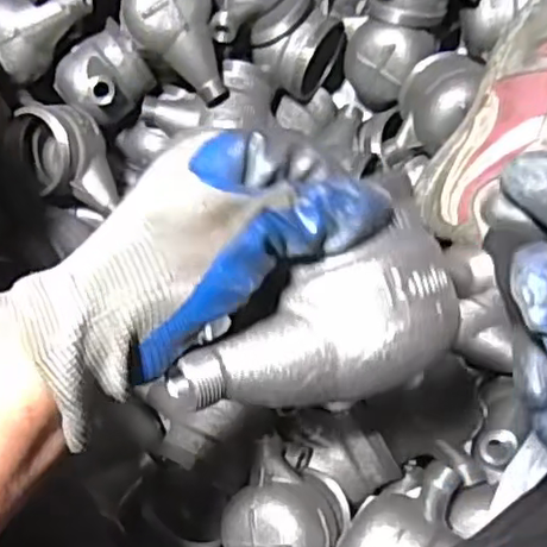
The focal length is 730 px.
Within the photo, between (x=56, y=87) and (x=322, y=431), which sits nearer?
(x=322, y=431)

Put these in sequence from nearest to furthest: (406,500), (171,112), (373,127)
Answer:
(406,500) → (171,112) → (373,127)

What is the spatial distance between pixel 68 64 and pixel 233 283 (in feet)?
1.784

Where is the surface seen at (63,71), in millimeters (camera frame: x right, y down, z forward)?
(-207, -193, 730)

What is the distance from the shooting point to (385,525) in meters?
0.512

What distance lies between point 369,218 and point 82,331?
11.2 centimetres

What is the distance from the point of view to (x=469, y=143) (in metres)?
0.700

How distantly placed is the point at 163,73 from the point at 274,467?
1.362ft

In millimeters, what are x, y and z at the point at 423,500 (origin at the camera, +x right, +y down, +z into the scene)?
(109, 167, 534)

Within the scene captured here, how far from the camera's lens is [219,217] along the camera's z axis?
0.820ft

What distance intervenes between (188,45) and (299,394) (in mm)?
478

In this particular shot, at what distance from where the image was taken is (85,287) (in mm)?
245

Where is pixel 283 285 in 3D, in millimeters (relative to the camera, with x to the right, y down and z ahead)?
(3, 6, 299)

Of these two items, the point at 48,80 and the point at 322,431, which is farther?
the point at 48,80

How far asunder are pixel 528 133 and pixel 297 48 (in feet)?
0.735

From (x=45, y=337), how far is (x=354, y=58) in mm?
623

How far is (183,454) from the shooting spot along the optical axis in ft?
1.814

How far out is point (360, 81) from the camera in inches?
31.68

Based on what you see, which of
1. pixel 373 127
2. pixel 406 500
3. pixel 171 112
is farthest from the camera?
pixel 373 127

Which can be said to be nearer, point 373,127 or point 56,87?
point 56,87

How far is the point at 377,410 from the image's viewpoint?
1.978ft

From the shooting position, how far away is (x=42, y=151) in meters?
0.727

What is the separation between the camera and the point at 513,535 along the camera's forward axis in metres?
0.417
